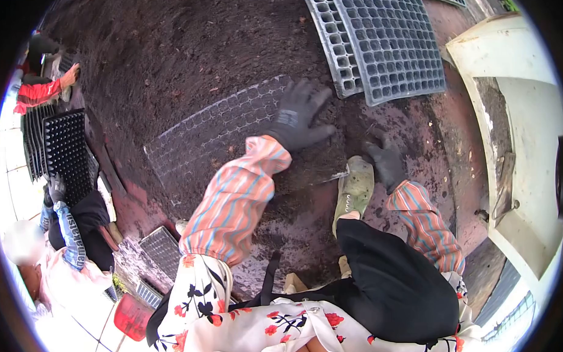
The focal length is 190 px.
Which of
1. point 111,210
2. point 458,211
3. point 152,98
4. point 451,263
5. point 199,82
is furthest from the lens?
point 111,210

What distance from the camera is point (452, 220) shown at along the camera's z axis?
46.8 centimetres

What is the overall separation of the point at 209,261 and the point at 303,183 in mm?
284

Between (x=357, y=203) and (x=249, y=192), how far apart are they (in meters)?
0.263

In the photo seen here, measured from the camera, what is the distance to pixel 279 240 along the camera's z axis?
22.39 inches

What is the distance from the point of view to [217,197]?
274mm

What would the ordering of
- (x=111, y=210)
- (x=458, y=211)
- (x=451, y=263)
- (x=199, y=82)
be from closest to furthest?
1. (x=451, y=263)
2. (x=199, y=82)
3. (x=458, y=211)
4. (x=111, y=210)

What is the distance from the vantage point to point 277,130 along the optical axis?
1.155 ft

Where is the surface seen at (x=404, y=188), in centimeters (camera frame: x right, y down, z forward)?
(22.6, 2.3, 29.3)

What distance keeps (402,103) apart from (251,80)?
0.377 meters

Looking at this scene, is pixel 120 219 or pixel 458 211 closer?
pixel 458 211

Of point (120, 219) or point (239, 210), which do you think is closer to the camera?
point (239, 210)

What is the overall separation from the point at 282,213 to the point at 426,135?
47.3cm

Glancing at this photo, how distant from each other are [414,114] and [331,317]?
19.61 inches

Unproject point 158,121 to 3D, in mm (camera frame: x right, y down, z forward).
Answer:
(-349, -154, 437)

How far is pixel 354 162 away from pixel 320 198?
141mm

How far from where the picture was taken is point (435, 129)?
0.385 meters

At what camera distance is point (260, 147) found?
0.978 feet

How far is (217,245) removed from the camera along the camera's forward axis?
0.240m

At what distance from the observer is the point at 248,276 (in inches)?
25.54

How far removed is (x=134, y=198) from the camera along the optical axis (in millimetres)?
598

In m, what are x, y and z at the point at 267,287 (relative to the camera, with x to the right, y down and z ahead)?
(-0.032, 0.245, 0.362)

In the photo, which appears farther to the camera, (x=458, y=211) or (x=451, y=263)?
(x=458, y=211)
